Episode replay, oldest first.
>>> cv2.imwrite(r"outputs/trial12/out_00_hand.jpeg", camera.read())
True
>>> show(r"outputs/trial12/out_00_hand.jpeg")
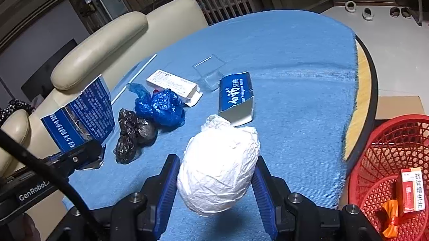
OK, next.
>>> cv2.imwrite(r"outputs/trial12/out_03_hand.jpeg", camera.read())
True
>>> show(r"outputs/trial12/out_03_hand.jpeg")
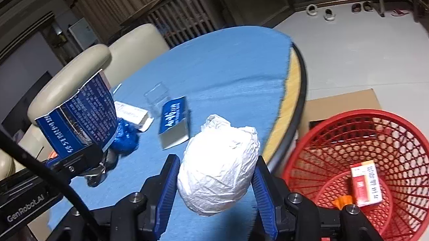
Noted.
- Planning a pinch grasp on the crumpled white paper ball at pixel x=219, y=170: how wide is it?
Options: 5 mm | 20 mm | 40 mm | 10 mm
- 40 mm
